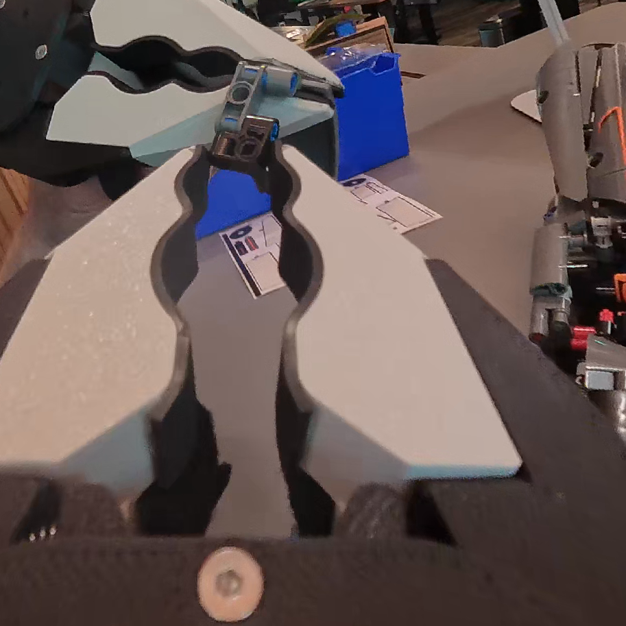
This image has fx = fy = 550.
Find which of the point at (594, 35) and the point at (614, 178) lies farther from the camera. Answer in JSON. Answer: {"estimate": "point at (594, 35)"}
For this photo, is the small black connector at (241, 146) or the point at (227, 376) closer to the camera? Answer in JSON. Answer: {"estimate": "small black connector at (241, 146)"}
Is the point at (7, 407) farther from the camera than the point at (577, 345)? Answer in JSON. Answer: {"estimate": false}
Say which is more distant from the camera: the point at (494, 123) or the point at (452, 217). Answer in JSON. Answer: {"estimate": "point at (494, 123)"}
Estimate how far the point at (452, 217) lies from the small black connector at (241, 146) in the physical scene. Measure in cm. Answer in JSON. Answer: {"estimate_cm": 32.4}
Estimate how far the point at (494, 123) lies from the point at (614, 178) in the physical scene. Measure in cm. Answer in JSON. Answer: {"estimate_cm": 31.7}
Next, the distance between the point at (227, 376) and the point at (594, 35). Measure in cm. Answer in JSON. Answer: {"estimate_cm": 69.2}
